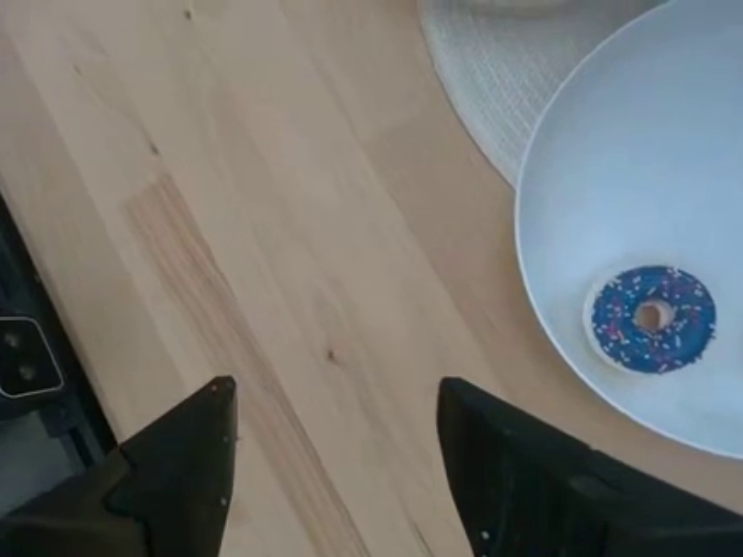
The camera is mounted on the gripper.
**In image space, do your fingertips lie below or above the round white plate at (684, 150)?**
Below.

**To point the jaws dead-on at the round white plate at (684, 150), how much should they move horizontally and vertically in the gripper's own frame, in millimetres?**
162 mm right / 35 mm up.

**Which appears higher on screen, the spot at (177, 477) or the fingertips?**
The fingertips.

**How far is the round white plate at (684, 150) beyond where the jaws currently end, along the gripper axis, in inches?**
6.1 in.

